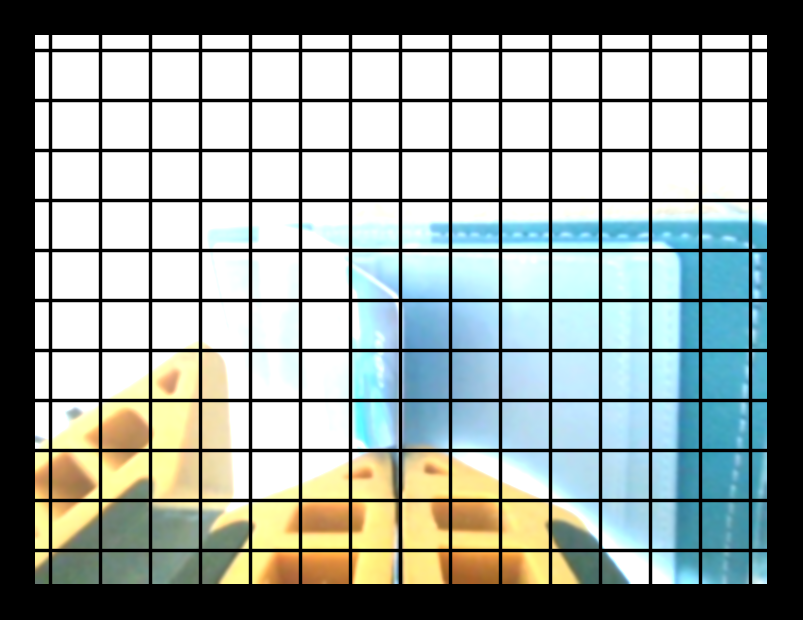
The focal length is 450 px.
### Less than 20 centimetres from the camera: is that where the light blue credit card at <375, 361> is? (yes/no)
Yes

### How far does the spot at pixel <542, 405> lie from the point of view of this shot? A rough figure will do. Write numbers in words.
Nine centimetres

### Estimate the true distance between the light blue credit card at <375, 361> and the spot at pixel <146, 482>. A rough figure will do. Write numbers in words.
Five centimetres

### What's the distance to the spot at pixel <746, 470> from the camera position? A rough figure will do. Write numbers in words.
Seven centimetres

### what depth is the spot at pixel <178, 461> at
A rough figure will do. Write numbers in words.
Nine centimetres

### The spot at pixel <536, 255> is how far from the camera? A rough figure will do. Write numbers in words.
Eight centimetres

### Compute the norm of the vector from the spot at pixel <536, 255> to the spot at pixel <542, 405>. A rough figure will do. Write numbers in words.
Three centimetres

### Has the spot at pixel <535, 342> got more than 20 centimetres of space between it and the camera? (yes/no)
No

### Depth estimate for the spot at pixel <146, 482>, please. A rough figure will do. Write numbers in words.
Nine centimetres

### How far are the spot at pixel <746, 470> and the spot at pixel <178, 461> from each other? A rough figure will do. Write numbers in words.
Ten centimetres

